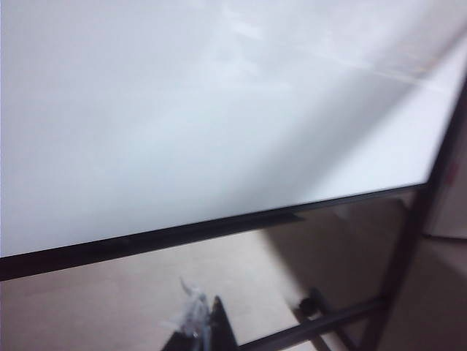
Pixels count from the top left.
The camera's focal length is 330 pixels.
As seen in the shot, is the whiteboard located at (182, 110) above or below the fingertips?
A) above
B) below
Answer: A) above
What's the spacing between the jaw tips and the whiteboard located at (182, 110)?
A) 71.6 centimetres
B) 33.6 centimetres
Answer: B) 33.6 centimetres
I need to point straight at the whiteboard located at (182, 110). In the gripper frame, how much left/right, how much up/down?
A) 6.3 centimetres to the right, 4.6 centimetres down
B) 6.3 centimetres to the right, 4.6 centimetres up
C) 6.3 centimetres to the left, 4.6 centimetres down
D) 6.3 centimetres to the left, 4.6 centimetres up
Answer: C) 6.3 centimetres to the left, 4.6 centimetres down
